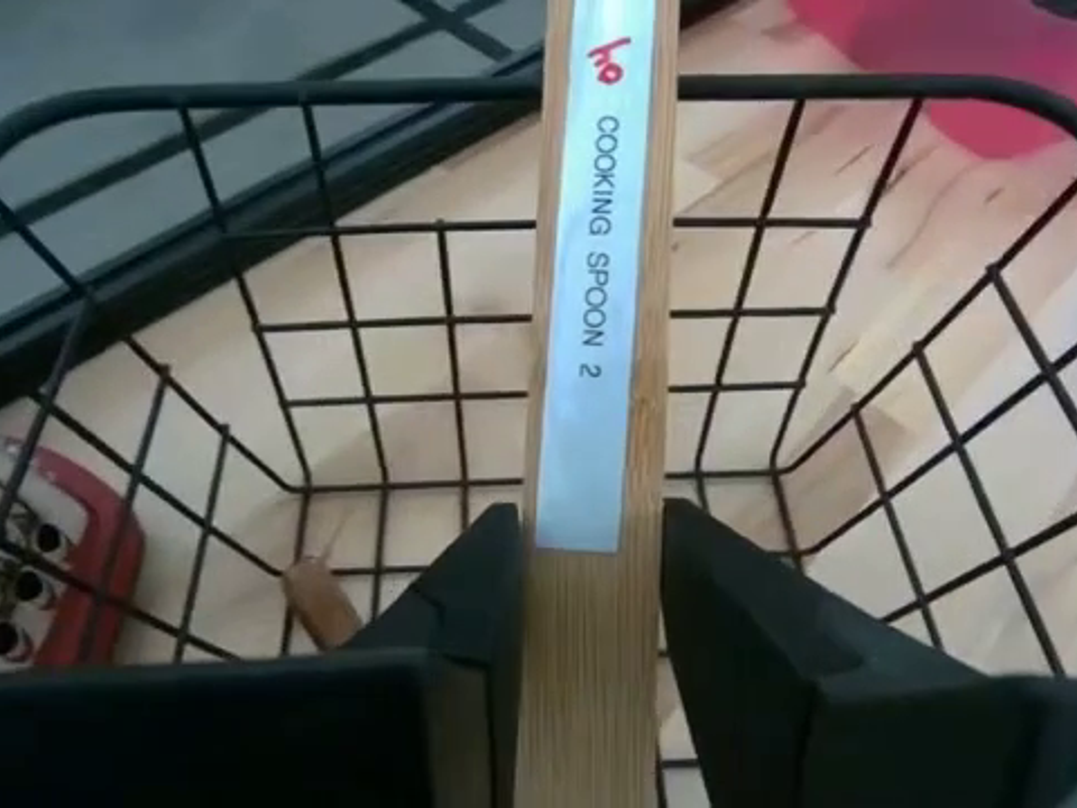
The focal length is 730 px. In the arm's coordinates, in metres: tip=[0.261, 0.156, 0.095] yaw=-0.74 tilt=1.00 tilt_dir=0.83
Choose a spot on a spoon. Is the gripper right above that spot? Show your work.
Spoon: at (597, 295)
Where the gripper would land: (608, 537)
Error right in the picture: about -0.002 m
Error up in the picture: about 0.025 m
Picture right, in the arm's axes = (cos(yaw), sin(yaw)) = (cos(-0.74), sin(-0.74)) = (0.738, -0.674)
Picture up, in the arm's axes = (-sin(yaw), cos(yaw)) = (0.674, 0.738)
Move = error right * picture right + error up * picture up = -0.002 * (0.738, -0.674) + 0.025 * (0.674, 0.738) = (0.015, 0.020) m
Goal = tip + move = (0.261, 0.156) + (0.015, 0.020) = (0.276, 0.176) m
Distance to move = sqrt(0.015^2 + 0.020^2) = 0.025 m
Lined up (within 0.02 m)? 0.025 >= 0.02, so no
